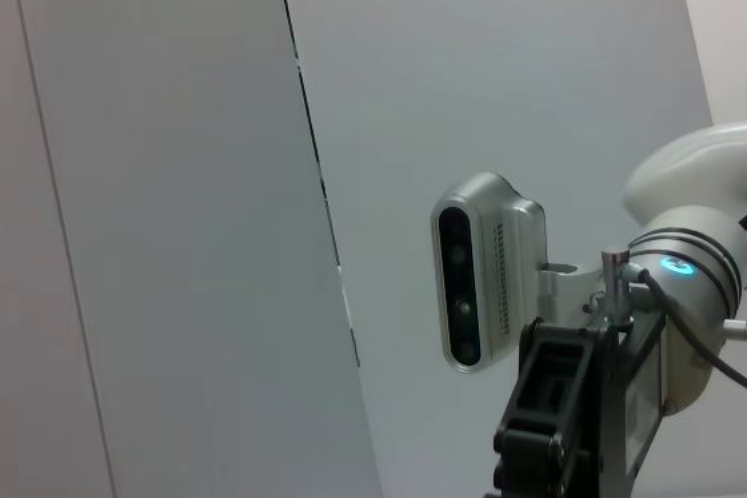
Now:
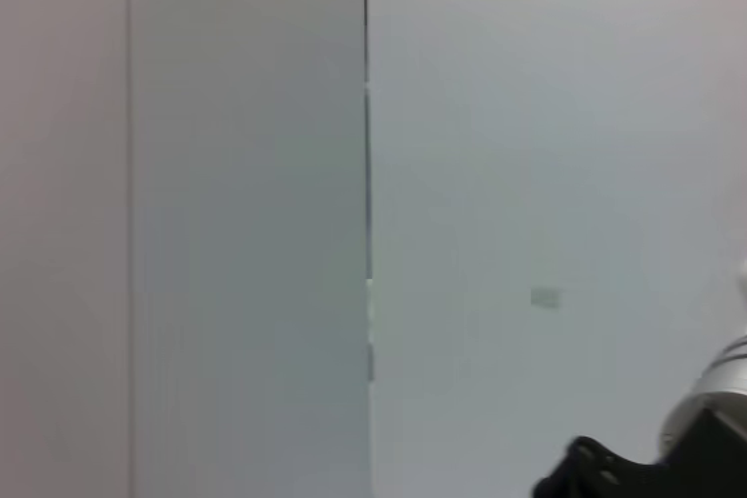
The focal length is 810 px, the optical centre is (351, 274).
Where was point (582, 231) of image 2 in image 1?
[540, 177]
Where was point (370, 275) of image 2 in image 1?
[338, 261]
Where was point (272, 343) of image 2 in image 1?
[246, 348]
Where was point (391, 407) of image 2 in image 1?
[384, 389]
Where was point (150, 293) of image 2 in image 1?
[103, 321]
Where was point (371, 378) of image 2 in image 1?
[358, 364]
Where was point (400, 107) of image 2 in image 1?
[337, 86]
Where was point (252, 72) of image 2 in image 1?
[173, 77]
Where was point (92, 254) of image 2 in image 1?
[31, 293]
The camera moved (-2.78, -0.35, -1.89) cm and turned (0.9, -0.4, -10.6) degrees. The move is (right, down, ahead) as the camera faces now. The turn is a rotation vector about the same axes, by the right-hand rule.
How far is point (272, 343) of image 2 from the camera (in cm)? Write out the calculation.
Same point in image 1: (246, 348)
Lens distortion: small
With the camera's turn undone = (246, 348) rotated by (-0.9, 0.4, 10.6) degrees = (239, 341)
Parallax in x = 239 - 272 = -33 px
Pixels from centre = 239 - 351 = -112 px
Depth = (focal length * move right - pixels from centre * move ahead) / parallax = (810 * (-2.78) - (-112) * (-1.89)) / (-33) = (-2251.8 - 211.68) / (-33) = -2463.48 / (-33) = 74.7 cm
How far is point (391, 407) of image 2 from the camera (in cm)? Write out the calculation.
Same point in image 1: (384, 389)
Lens distortion: small
With the camera's turn undone = (384, 389) rotated by (-0.9, 0.4, 10.6) degrees = (367, 407)
Parallax in x = 367 - 391 = -24 px
Pixels from centre = 367 - 351 = 16 px
Depth = (focal length * move right - pixels from centre * move ahead) / parallax = (810 * (-2.78) - 16 * (-1.89)) / (-24) = (-2251.8 - (-30.24)) / (-24) = -2221.56 / (-24) = 92.6 cm
